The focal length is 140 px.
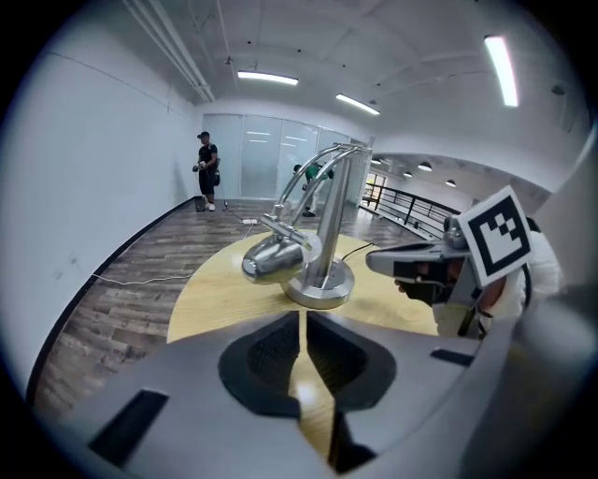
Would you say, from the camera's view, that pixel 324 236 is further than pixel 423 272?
Yes

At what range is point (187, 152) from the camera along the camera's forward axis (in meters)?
2.69

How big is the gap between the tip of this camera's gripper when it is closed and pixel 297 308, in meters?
0.14

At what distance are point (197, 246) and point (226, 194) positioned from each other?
9.720ft

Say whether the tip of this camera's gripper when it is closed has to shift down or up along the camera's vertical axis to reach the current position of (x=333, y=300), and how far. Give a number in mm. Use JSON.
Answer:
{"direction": "down", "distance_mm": 52}

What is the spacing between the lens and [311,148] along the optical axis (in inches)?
157.07

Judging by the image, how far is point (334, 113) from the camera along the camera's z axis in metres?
3.59

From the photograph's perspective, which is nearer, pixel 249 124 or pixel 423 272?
pixel 423 272

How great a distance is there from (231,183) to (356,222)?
12.266 ft

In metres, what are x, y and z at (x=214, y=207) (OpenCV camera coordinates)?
(-2.003, -0.775, 2.880)

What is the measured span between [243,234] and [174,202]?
7.459 feet

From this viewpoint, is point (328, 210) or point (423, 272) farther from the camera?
point (328, 210)

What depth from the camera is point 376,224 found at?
11.423ft

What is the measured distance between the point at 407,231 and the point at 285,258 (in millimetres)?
4548

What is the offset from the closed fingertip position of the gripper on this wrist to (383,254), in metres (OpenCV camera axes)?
(0.102, -0.035, 0.065)

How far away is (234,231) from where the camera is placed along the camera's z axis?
2068 mm

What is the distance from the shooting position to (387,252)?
0.581 feet

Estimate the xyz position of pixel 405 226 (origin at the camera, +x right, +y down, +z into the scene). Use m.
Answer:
(3.115, -0.430, 3.686)

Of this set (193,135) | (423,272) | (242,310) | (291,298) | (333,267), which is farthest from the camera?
(193,135)

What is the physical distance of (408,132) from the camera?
118.48 inches

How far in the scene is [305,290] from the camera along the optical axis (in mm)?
238

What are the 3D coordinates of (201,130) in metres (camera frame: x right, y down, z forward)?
(-2.881, -3.166, 2.905)

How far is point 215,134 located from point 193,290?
4820 mm

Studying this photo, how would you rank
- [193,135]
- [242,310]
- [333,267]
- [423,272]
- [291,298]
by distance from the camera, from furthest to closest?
[193,135] → [333,267] → [291,298] → [242,310] → [423,272]

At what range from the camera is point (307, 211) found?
3294 millimetres

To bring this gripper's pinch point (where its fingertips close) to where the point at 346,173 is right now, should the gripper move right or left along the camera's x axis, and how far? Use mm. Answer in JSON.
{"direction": "right", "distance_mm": 56}

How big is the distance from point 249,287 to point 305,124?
4.96m
